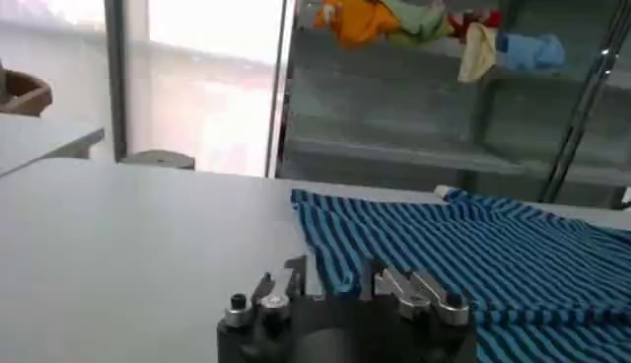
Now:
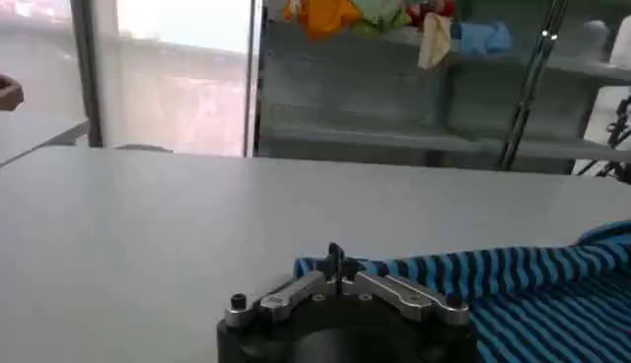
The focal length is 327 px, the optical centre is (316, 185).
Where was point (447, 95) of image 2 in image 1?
[485, 111]
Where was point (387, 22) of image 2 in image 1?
[428, 31]
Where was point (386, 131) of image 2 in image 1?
[420, 148]
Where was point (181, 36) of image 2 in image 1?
[211, 43]
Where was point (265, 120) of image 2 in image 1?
[291, 131]
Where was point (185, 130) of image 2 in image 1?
[209, 137]
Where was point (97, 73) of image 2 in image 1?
[126, 77]
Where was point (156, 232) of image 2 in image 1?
[147, 279]
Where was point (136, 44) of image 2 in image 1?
[167, 50]
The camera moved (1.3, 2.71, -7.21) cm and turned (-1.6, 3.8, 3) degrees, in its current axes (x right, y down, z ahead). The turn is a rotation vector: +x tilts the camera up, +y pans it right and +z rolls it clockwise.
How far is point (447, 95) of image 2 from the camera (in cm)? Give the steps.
Match in image 1: (485, 111)
Lens distortion: small
Without the rotation = (485, 111) rotated by (1.6, -3.8, -3) degrees = (455, 96)
Parallax in x = 455 - 447 = 8 px, too small to triangulate
Estimated depth ≈ 155.5 cm
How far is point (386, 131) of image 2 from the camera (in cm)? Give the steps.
Match in image 1: (420, 148)
Lens distortion: small
Without the rotation = (420, 148) rotated by (1.6, -3.8, -3) degrees = (395, 135)
Parallax in x = 395 - 386 = 9 px, too small to triangulate
Estimated depth ≈ 125.7 cm
